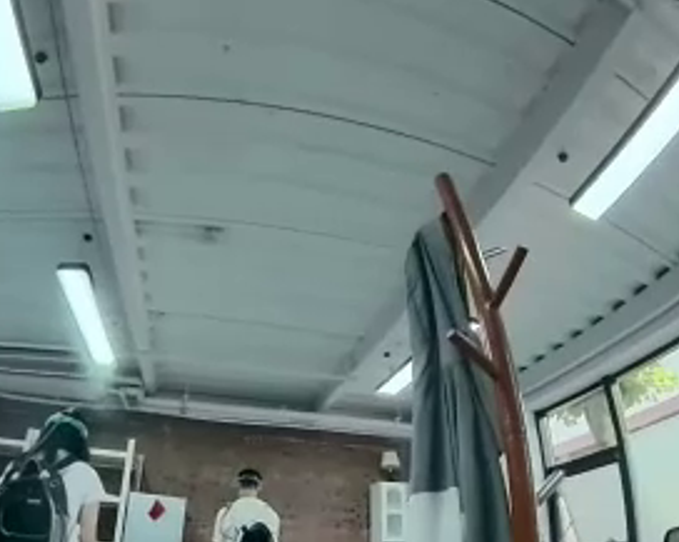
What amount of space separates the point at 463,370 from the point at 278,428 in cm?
415.1

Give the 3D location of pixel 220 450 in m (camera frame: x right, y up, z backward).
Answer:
(-1.282, -1.998, -3.781)

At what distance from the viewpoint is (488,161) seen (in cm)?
233.0

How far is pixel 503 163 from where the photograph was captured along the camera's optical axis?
2261 mm

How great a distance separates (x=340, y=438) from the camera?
14.808 feet

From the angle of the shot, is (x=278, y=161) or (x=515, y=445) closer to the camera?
(x=515, y=445)

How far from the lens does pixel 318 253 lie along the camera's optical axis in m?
2.760

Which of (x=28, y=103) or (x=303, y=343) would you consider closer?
(x=28, y=103)

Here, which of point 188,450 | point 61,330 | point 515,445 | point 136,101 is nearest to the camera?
point 515,445

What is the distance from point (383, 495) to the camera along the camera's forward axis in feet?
13.401

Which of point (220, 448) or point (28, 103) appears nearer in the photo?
point (28, 103)

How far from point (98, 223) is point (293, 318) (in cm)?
174.9

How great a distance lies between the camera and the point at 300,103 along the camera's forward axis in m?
1.965

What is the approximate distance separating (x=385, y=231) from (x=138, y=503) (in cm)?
312.8

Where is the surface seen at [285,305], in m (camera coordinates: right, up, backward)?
(-0.431, -0.276, -3.152)

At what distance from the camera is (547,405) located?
160.84 inches

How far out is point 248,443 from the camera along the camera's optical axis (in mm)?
3977

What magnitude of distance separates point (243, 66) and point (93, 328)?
2072 millimetres

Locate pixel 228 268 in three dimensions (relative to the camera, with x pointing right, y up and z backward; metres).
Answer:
(-0.789, 0.043, -2.738)

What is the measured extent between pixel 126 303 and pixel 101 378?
4.975 feet

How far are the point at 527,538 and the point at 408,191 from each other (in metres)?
2.217

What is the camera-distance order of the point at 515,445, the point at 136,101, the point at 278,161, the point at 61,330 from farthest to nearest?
the point at 61,330 → the point at 278,161 → the point at 136,101 → the point at 515,445

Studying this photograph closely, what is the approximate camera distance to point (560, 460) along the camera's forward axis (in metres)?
3.760
